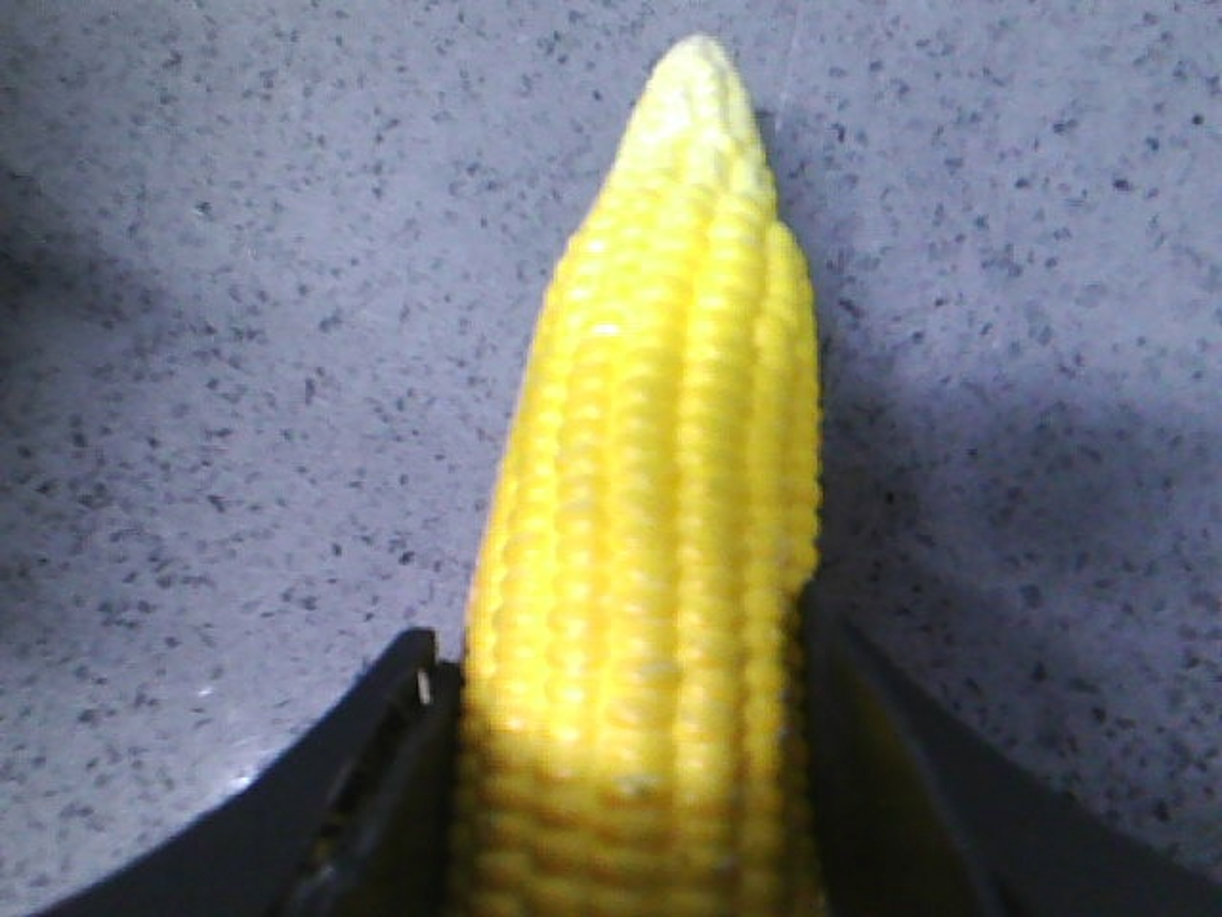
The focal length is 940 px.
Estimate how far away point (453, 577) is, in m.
0.164
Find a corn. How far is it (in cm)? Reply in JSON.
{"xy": [634, 784], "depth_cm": 9.4}
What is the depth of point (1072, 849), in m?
0.067
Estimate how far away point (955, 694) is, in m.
0.147
